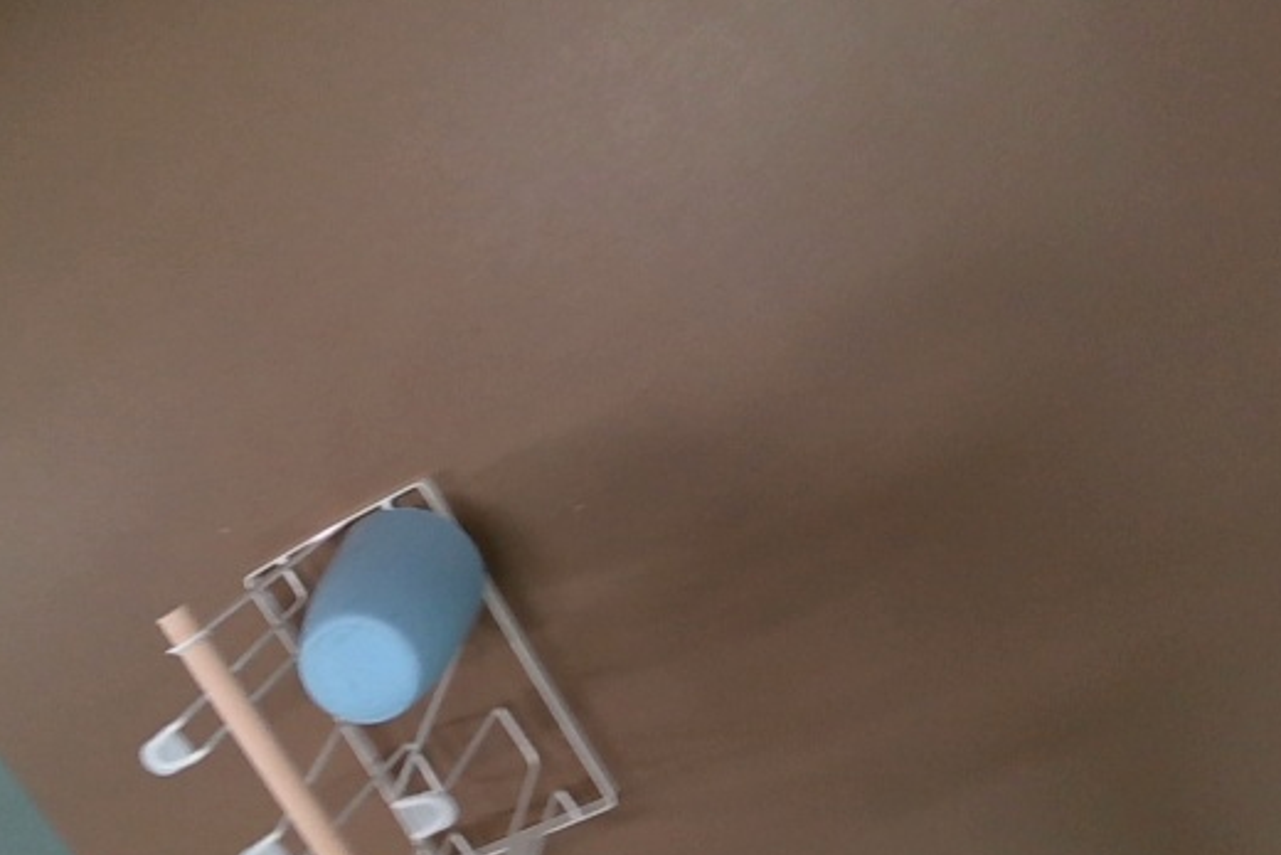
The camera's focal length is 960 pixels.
Query: Does the wooden dowel @ (282, 779) need to move down or up in the image so that it reaches the light-blue cup @ (392, 609)?
Result: up
Query: Does the light-blue cup @ (392, 609) measure less than 5 centimetres in width?
Result: no
Query: Which horizontal direction should the wooden dowel @ (282, 779) be moved so that it is in the centre of the image, not off to one side?
Result: right
